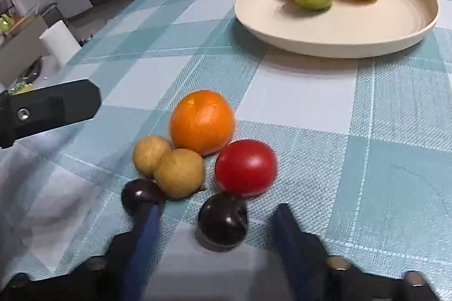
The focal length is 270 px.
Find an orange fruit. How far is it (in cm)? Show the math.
Location: (202, 119)
Edge pixels: (172, 112), (233, 131)
Size in pixels = √((233 − 172)² + (131 − 112)²) = 64 px
Actual size ≈ 3.7 cm
Distance = focal length × actual size ÷ size in pixels = 270 × 3.7 ÷ 64 = 15.6 cm
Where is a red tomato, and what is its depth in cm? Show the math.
Location: (247, 165)
Edge pixels: (214, 168), (277, 168)
Size in pixels = 277 − 214 = 63 px
Actual size ≈ 3.1 cm
Distance = focal length × actual size ÷ size in pixels = 270 × 3.1 ÷ 63 = 13.3 cm
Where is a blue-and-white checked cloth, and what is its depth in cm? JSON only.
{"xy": [417, 157], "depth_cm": 11.9}
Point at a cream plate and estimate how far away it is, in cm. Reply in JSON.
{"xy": [353, 29], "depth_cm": 19.6}
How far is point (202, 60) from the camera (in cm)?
24.2
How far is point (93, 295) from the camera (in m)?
0.064
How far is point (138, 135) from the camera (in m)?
0.207
